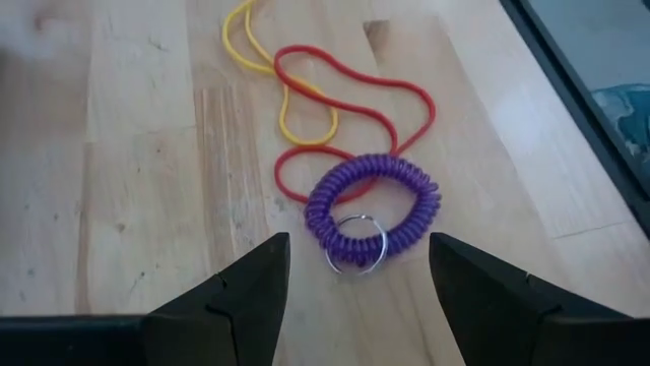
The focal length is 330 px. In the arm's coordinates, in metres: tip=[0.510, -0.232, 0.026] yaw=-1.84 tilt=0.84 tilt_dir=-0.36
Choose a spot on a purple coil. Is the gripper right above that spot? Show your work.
Purple coil: pixel (373, 207)
Spot straight below the gripper: (350, 256)
Gap right in the image ≈ 0.011 m
Gap up in the image ≈ 0.023 m
Image right, in the arm's axes = (cos(yaw), sin(yaw)) = (cos(-1.84), sin(-1.84)) = (-0.266, -0.964)
Image up, in the arm's axes = (-sin(yaw), cos(yaw)) = (0.964, -0.266)
Move = gap right × image right + gap up × image up = 0.011 × (-0.266, -0.964) + 0.023 × (0.964, -0.266) = (0.019, -0.017) m
Goal = tip + move = (0.510, -0.232) + (0.019, -0.017) = (0.529, -0.249) m
Distance to move = √(0.019² + (-0.017)²) = 0.025 m
Lined up (within 0.02 m)? 0.025 ≥ 0.02, so no
